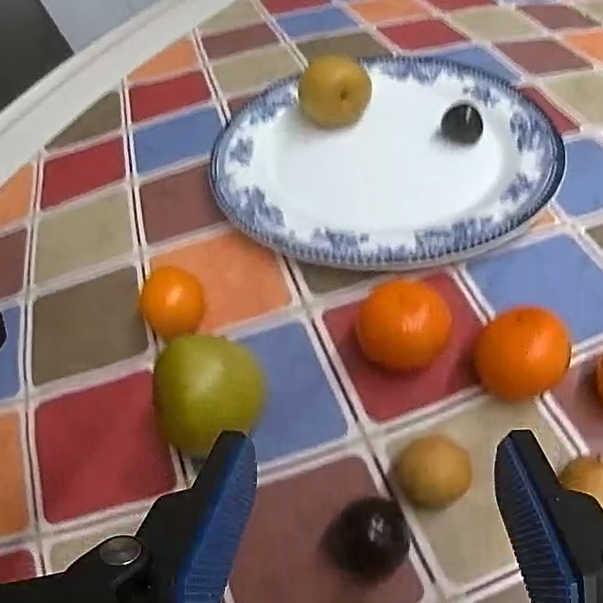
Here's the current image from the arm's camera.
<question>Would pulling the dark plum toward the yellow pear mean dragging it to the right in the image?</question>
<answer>No.</answer>
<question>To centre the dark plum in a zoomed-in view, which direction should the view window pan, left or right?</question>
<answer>Right.</answer>
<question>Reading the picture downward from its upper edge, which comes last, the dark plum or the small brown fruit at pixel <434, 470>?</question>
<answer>The small brown fruit.</answer>
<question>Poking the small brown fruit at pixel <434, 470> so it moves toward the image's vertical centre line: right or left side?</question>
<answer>Right.</answer>
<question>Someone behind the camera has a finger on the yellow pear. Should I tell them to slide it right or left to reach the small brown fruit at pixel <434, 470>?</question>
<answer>Right.</answer>
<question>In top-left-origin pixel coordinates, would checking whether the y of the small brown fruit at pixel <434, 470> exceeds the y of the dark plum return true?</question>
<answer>Yes.</answer>
